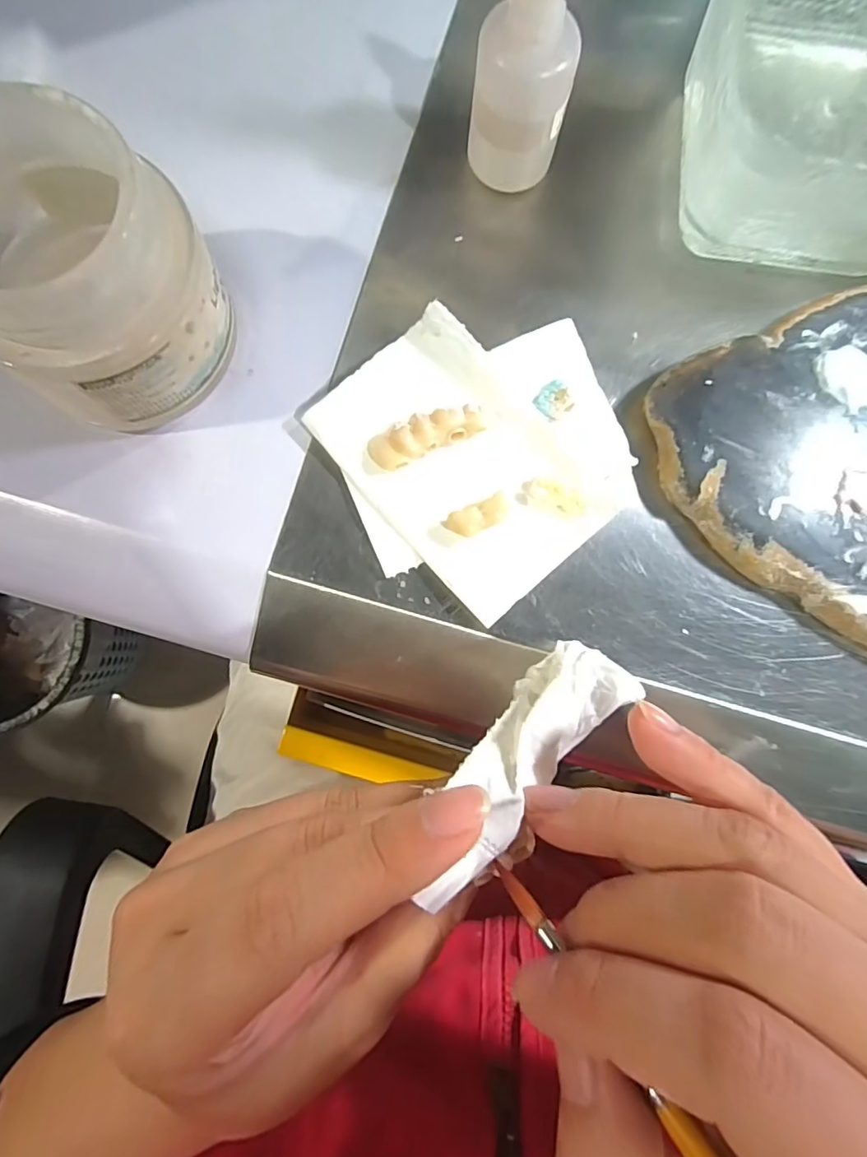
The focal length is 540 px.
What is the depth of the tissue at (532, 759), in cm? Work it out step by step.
Edges: (622, 667), (413, 900)
Physical span ≈ 8.4 cm
Span in the image = √((622 − 413)² + (900 − 667)²) = 313 px
Depth = focal length × physical span ÷ span in the image = 540 × 8.4 ÷ 313 = 14.5 cm
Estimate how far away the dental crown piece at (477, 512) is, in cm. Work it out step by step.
Edges: (444, 527), (510, 498)
Physical span ≈ 2.3 cm
Span in the image = √((510 − 444)² + (527 − 498)²) = 72 px
Depth = focal length × physical span ÷ span in the image = 540 × 2.3 ÷ 72 = 17.2 cm
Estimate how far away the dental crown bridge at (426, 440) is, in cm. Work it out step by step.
Edges: (368, 456), (479, 409)
Physical span ≈ 3.9 cm
Span in the image = √((479 − 368)² + (456 − 409)²) = 121 px
Depth = focal length × physical span ÷ span in the image = 540 × 3.9 ÷ 121 = 17.4 cm
